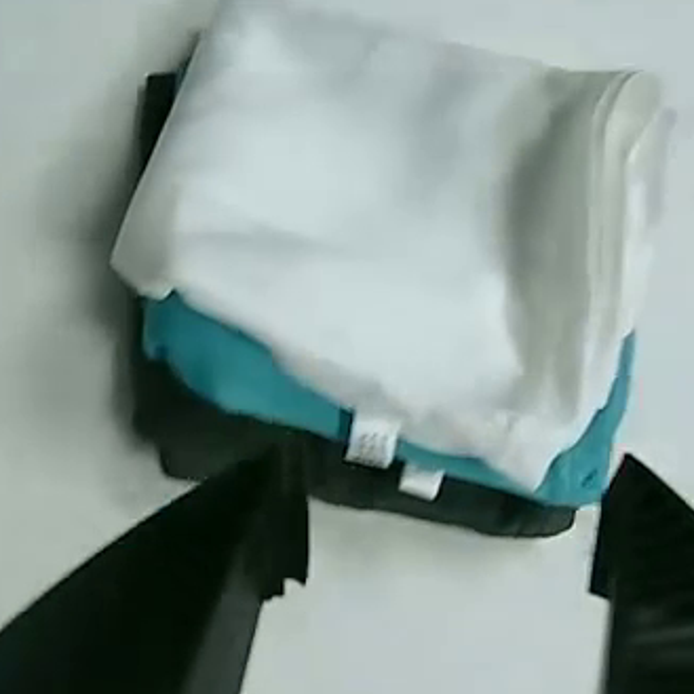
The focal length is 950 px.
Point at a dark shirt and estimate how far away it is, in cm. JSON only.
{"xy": [218, 435], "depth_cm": 30.1}
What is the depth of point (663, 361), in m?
0.376
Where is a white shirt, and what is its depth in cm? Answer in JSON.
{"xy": [403, 237], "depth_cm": 29.7}
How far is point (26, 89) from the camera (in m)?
0.336
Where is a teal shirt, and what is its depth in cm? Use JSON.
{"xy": [237, 374], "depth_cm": 28.2}
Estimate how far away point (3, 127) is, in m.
0.331
